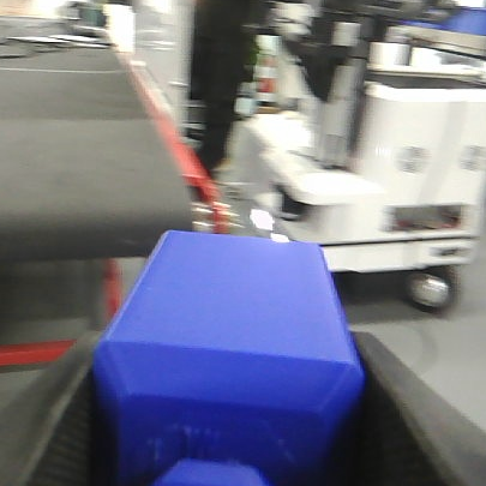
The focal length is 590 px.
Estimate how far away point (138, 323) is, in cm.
10.2
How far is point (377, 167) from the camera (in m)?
1.956
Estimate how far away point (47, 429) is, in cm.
8.4
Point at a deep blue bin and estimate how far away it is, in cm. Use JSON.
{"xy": [226, 360], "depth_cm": 9.2}
